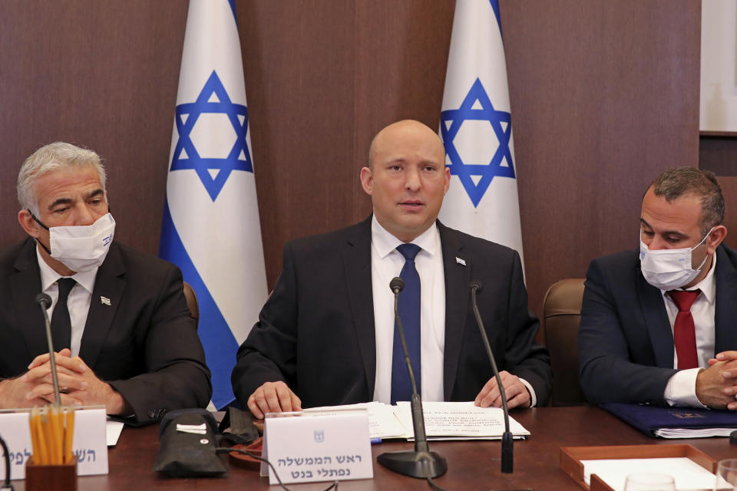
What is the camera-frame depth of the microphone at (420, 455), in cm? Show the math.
Opposite edges: (391, 280), (437, 477)
Physical size parallel to the image plane ≈ 31.7 cm
Apparent size = √((437 - 391)² + (477 - 280)²) = 202 px
Focal length ≈ 1930 px
Distance from the camera = focal length × physical size / apparent size = 1930 × 31.7 / 202 = 302.9 cm
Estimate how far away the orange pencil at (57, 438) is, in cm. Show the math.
Opposite edges: (56, 406), (58, 464)
Physical size parallel to the image plane ≈ 8.6 cm
Apparent size = √((58 - 56)² + (464 - 406)²) = 58 px
Distance from the camera = focal length × physical size / apparent size = 1930 × 8.6 / 58 = 286.2 cm
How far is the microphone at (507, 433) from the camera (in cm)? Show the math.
Opposite edges: (477, 283), (511, 473)
Physical size parallel to the image plane ≈ 30.4 cm
Apparent size = √((511 - 477)² + (473 - 283)²) = 193 px
Distance from the camera = focal length × physical size / apparent size = 1930 × 30.4 / 193 = 304.0 cm
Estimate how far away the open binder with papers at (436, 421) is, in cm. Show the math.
Opposite edges: (302, 411), (502, 411)
Physical size parallel to the image plane ≈ 33.5 cm
Apparent size = 502 - 302 = 200 px
Distance from the camera = focal length × physical size / apparent size = 1930 × 33.5 / 200 = 323.3 cm
